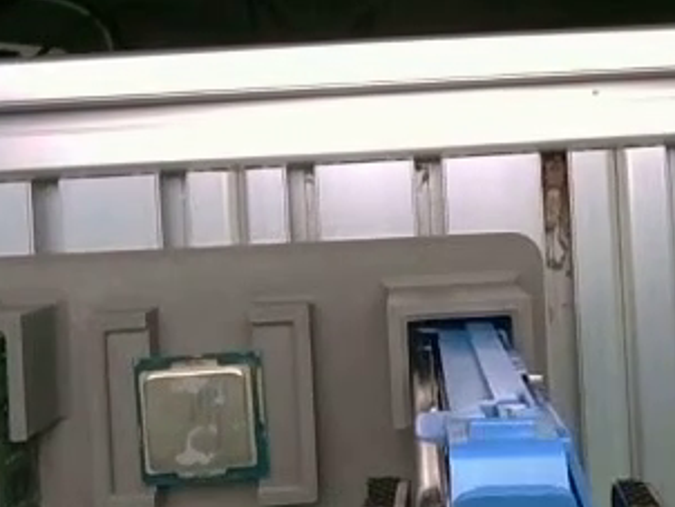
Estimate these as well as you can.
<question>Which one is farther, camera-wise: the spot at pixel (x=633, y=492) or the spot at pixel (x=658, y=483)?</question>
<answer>the spot at pixel (x=658, y=483)</answer>
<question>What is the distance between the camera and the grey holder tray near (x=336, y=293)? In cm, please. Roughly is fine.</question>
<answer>27 centimeters</answer>
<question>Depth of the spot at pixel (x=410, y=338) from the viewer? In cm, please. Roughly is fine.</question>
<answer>24 centimeters</answer>
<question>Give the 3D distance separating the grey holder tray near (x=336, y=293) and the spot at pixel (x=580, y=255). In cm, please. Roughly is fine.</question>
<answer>8 centimeters</answer>
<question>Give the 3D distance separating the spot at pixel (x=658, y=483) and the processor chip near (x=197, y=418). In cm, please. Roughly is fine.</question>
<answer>14 centimeters</answer>
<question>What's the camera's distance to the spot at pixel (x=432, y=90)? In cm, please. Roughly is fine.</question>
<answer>27 centimeters</answer>
